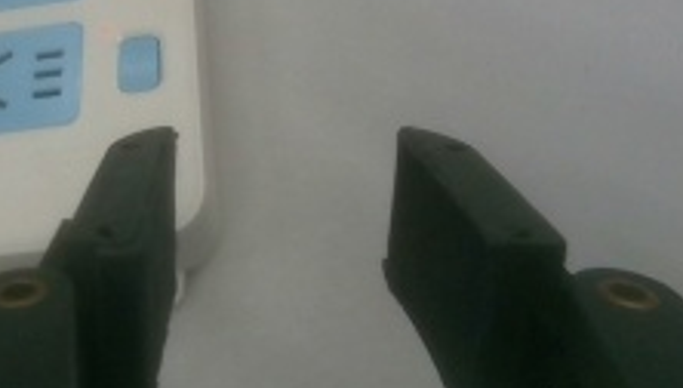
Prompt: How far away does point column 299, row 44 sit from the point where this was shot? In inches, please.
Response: Roughly 8.3 in.

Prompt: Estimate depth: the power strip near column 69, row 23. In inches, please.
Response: Roughly 6.9 in.

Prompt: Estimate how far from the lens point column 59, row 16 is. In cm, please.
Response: Roughly 17.6 cm.

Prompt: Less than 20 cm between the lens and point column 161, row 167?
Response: Yep.

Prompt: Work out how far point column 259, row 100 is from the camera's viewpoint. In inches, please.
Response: Roughly 7.9 in.

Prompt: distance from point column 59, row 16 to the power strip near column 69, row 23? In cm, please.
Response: Roughly 0.4 cm.

